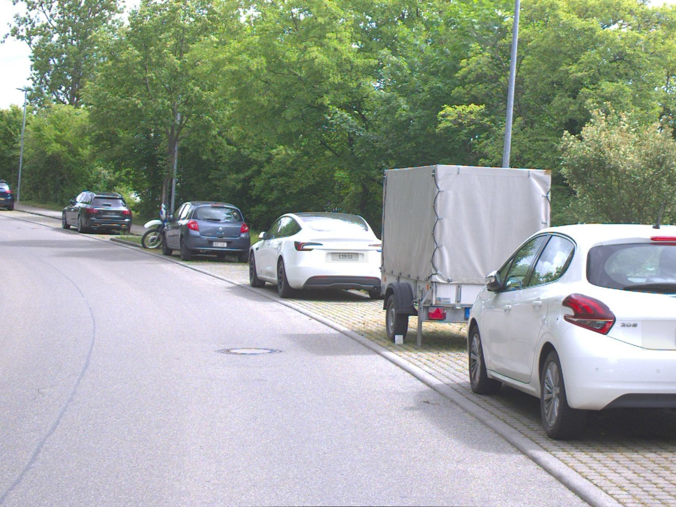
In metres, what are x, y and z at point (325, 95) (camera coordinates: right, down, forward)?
(-0.31, -3.95, 36.52)

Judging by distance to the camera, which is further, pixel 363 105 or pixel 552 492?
pixel 363 105

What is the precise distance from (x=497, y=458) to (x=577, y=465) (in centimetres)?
69

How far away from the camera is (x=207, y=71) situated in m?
42.9

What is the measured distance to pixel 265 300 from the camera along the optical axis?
24.6m

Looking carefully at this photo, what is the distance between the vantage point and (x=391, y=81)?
35.0 meters

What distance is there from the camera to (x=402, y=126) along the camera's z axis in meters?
31.5

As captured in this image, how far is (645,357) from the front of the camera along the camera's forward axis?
9.26 meters

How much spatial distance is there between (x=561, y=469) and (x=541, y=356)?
1633mm

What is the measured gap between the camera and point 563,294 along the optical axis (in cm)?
1002

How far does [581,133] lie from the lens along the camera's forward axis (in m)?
27.7

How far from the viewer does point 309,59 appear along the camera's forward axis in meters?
42.4

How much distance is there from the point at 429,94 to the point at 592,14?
17.8 ft

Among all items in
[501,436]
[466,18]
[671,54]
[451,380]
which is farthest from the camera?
[466,18]

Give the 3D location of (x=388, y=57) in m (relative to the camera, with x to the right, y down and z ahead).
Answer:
(1.24, -4.75, 35.31)

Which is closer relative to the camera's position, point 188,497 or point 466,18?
point 188,497

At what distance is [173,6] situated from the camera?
4440cm

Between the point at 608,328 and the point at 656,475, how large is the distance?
1138 mm

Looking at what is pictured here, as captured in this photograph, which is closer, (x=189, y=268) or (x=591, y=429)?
(x=591, y=429)

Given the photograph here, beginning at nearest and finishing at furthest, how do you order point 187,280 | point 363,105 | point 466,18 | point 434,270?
1. point 434,270
2. point 187,280
3. point 466,18
4. point 363,105

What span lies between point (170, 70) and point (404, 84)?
40.7ft

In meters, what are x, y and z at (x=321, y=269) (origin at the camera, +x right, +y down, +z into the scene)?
(-0.27, 0.26, 23.73)

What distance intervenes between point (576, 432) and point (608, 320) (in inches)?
30.5
